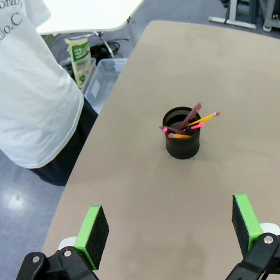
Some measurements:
Question: Identify the one closer to the camera: point (271, 279) or point (18, 189).
Answer: Point (271, 279)

Question: Identify the one closer to the camera: point (230, 104) or the pens at (193, 113).
Answer: The pens at (193, 113)

Question: What is the true 3D distance from the pens at (193, 113) to point (202, 206)?
Answer: About 20.4 centimeters

Question: What's the distance to point (202, 206) from the camera position?
Answer: About 48.5 centimeters

Question: the depth at point (200, 120)?
Answer: About 46.2 centimeters

Question: In this picture, how far from the camera is point (0, 92)?
Answer: About 51.7 centimeters

Question: Checking: how far is point (51, 238) from my camera right now?
Answer: About 50.6 centimeters

